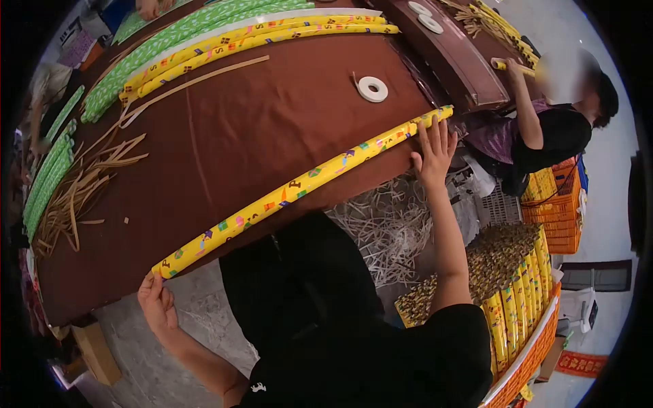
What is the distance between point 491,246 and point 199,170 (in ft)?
3.23

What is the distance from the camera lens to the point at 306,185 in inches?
12.50

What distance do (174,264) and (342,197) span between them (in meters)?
0.32

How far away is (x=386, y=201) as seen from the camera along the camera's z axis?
1.19 metres

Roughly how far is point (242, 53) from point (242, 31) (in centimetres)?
5.7

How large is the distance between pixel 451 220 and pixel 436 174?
9.9 centimetres

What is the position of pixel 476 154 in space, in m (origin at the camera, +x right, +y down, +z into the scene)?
(0.669, -0.225, 0.731)

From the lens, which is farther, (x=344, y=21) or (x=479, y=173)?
(x=479, y=173)

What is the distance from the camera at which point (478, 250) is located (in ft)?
2.26

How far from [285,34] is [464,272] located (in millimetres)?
634

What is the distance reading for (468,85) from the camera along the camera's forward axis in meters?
0.36

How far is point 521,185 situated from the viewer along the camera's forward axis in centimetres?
65.3

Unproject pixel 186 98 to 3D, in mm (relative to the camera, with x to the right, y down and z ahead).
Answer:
(-293, -223, 323)

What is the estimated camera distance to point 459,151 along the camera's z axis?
810 millimetres

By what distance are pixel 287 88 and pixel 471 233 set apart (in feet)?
5.04

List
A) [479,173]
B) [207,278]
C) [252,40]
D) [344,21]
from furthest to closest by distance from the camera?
[207,278] → [479,173] → [344,21] → [252,40]

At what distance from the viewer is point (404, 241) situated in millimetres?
1134

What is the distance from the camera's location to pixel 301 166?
1.144 feet

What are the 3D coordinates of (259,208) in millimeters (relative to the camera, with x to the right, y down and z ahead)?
(-99, 5, 301)

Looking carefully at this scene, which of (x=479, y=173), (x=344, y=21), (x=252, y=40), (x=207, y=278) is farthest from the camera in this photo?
(x=207, y=278)

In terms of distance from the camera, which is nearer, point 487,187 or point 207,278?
point 487,187

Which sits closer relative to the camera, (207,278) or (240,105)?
(240,105)

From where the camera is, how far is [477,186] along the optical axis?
743mm
